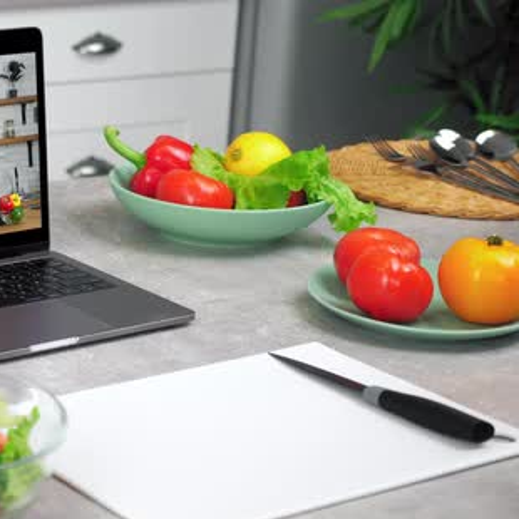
Query: Tell me how far into the scene the knife on cutting board sits, measured from the camera.
Result: Somewhere near 1.55m.
Query: what length is the green ceramic bowl located at (211,218)
Result: Best guess, 0.18m.
